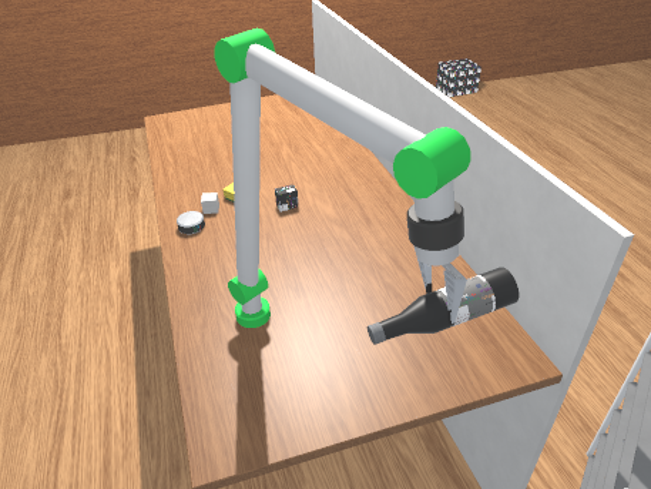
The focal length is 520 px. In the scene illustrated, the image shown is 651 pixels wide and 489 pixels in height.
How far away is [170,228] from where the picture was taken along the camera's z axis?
5.364 feet

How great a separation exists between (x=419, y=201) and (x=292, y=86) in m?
0.254

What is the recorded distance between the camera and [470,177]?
133.9 centimetres

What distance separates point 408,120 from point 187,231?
761 mm

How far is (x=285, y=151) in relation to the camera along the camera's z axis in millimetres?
2012

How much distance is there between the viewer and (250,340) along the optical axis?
4.109 ft

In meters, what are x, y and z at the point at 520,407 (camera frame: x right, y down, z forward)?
(0.502, 0.418, 1.342)

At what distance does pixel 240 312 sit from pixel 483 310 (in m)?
0.671

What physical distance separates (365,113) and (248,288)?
632 mm

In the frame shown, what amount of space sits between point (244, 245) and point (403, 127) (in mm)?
546

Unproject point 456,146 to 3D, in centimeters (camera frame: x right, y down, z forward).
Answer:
(16.0, -12.0, 64.4)

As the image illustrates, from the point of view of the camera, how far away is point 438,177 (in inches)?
24.48

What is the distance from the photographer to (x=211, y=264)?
1487 mm

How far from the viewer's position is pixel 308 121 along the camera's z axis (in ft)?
7.270

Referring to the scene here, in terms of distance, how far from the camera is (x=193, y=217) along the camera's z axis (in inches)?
63.71

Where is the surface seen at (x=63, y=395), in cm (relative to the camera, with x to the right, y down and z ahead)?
(-104.3, 60.0, 201.8)

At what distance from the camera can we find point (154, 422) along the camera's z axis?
1908 mm

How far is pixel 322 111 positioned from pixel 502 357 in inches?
29.66
